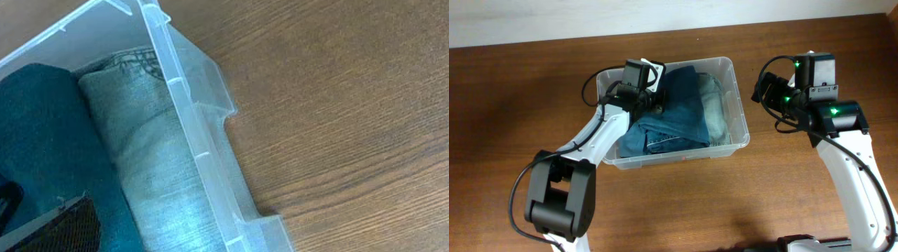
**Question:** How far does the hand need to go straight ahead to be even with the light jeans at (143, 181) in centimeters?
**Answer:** Around 15.3 cm

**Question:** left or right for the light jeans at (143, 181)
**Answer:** Left

